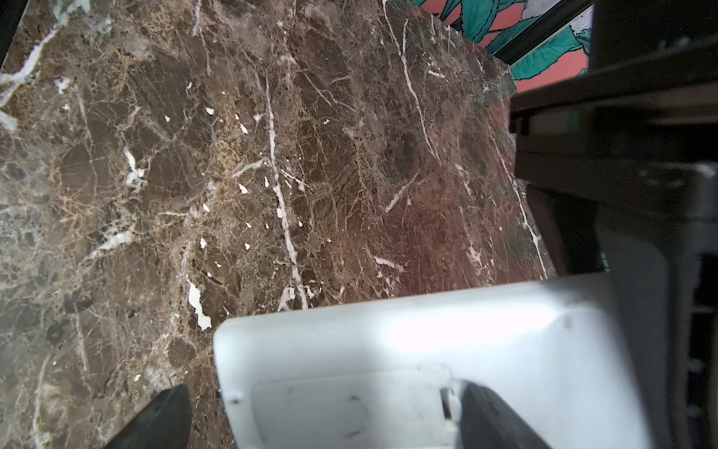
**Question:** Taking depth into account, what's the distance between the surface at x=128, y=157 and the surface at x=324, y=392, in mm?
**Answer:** approx 216 mm

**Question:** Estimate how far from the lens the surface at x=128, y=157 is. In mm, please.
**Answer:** Looks like 226 mm.

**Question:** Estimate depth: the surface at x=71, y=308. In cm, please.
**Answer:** Roughly 18.5 cm.

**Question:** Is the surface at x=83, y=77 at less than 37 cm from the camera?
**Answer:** yes

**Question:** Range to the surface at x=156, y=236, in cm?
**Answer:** It's 22.4 cm away.

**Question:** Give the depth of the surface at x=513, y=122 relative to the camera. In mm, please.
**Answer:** That's 130 mm.

